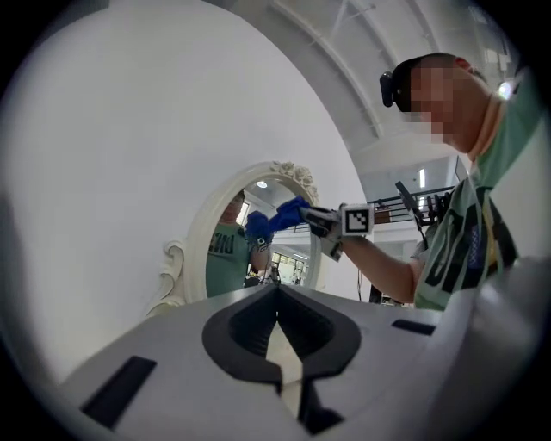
Query: Give me the range from the camera to the spot at (358,290).
Result: 963 millimeters
Query: Give me the range from the camera to the spot at (360,139).
Result: 3848 millimeters
Query: Give me the range from the camera to the spot at (318,138).
Result: 815 millimeters
